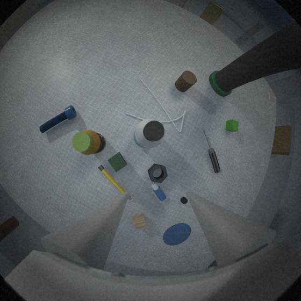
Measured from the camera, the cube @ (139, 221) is 25.1 cm away.
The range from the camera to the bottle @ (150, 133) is 17.0 cm.
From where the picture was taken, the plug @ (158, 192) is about 27.2 cm away.
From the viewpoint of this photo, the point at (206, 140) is 30.7 cm away.
